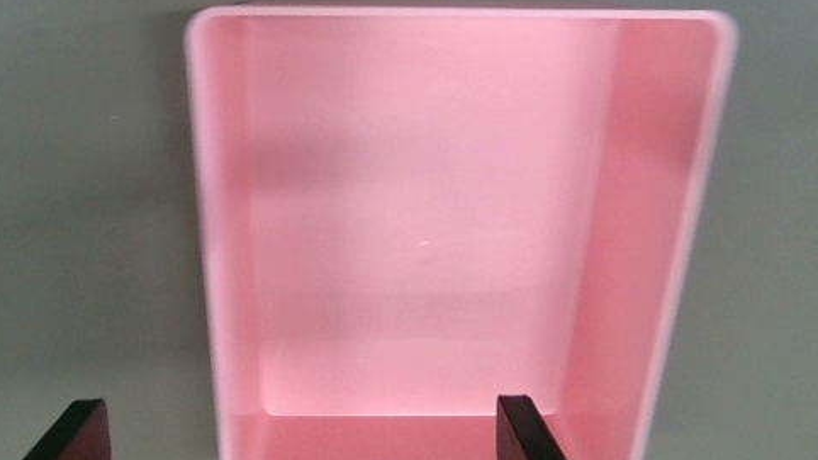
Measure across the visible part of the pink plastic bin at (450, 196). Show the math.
True span ≈ 24.6 cm
Opposite edges: (206, 274), (683, 274)
Apparent span = 683 - 206 = 477 px
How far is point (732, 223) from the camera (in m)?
0.432
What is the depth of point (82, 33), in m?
0.381
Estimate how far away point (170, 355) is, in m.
0.465
